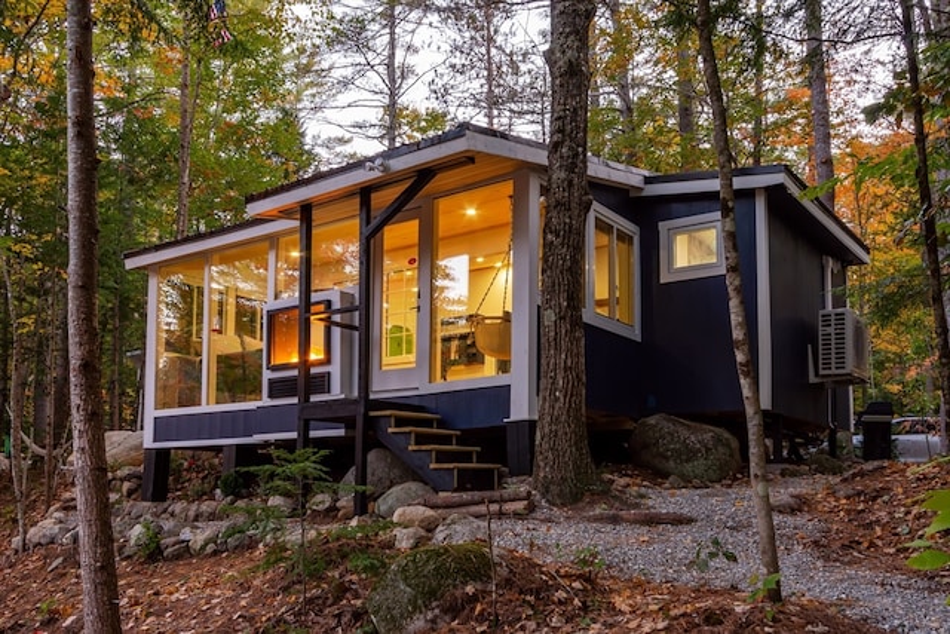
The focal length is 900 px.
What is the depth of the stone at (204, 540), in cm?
784.8
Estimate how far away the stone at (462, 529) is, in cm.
594.1
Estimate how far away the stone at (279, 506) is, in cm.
907.8
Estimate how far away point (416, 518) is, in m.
6.50
